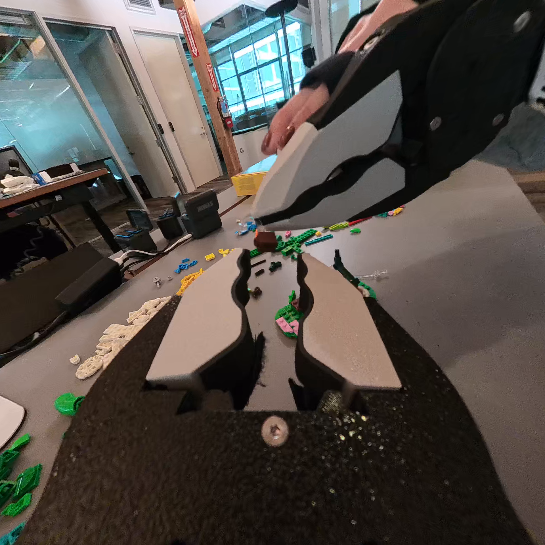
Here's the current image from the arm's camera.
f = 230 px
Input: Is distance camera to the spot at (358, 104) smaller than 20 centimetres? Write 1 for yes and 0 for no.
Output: 1
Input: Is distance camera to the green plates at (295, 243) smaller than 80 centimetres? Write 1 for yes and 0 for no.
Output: 1
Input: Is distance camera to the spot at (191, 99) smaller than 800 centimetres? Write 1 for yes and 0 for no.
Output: 1
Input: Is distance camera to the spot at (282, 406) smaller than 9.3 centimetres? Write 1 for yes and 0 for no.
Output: 0
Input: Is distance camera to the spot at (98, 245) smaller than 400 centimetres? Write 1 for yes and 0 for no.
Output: 1
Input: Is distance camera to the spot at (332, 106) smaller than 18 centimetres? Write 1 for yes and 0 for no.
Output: 1
